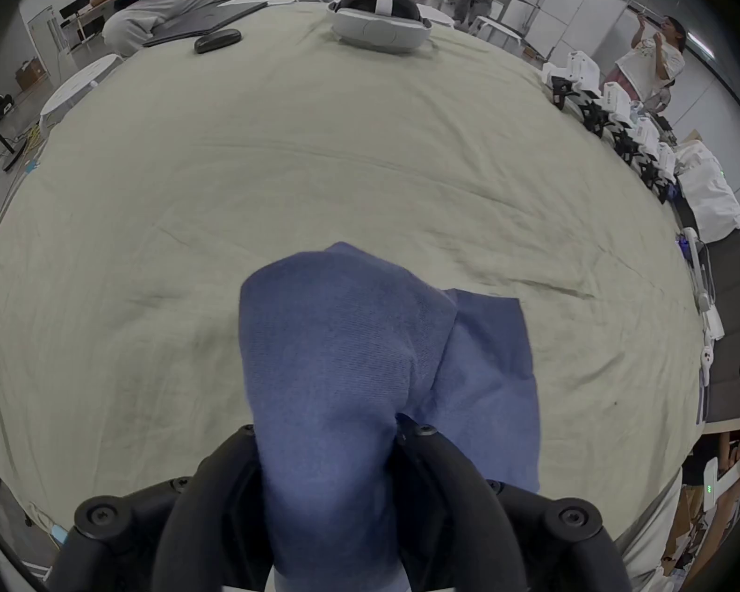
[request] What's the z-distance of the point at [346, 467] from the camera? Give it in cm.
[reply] 7.5 cm from the camera.
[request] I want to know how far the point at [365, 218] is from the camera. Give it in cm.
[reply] 19.7 cm from the camera.
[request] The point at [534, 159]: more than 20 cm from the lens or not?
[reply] yep
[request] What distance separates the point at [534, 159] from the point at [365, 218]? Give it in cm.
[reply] I'd say 27.8 cm.
